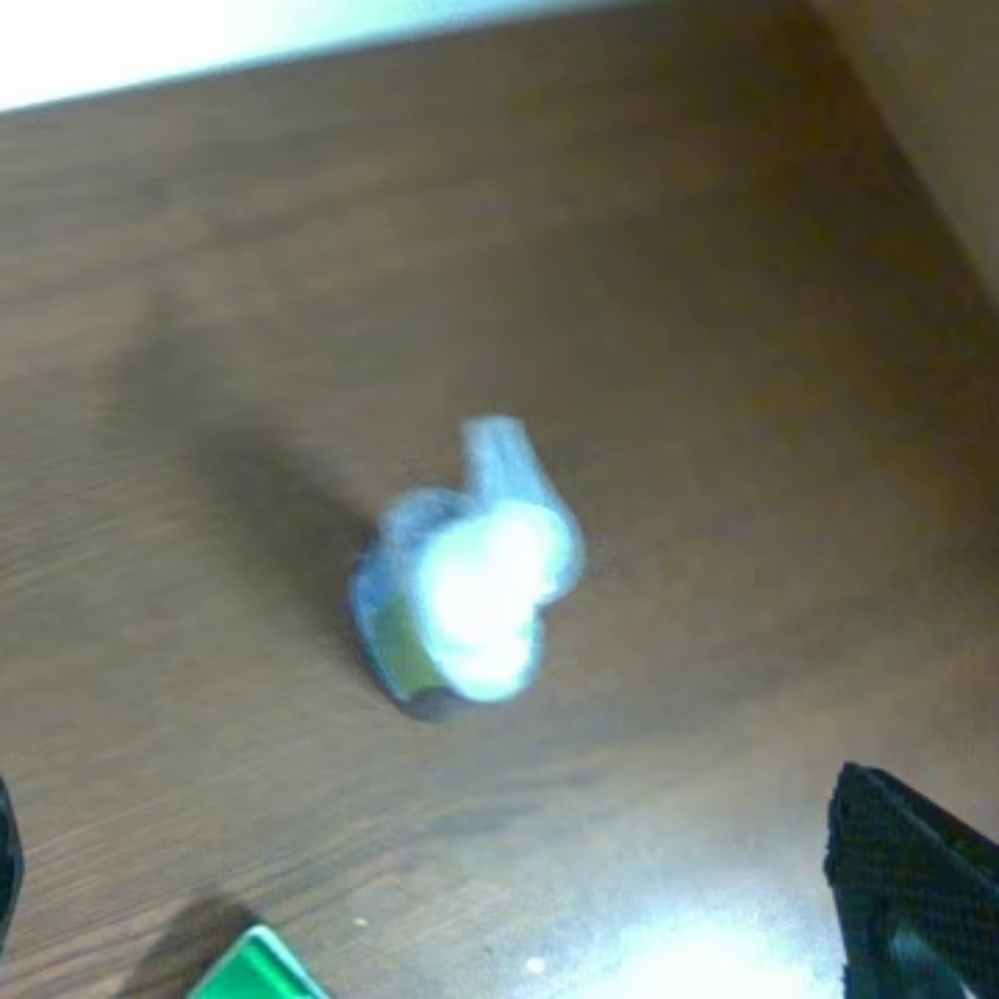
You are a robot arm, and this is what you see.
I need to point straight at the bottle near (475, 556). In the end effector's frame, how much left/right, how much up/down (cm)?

right 2.6 cm, down 6.7 cm

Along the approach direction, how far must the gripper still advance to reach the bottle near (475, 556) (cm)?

about 18.4 cm

